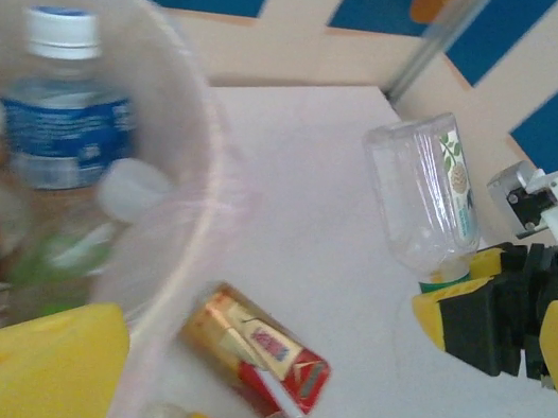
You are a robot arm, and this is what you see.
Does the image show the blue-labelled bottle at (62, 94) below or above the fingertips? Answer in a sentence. In the image, the blue-labelled bottle at (62, 94) is above the fingertips.
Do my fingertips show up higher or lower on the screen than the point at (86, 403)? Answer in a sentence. In the camera image, the fingertips appear higher than the point at (86, 403).
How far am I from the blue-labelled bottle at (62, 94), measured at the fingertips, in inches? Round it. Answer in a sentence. Distance from the claw tips to the blue-labelled bottle at (62, 94) is estimated at 8in.
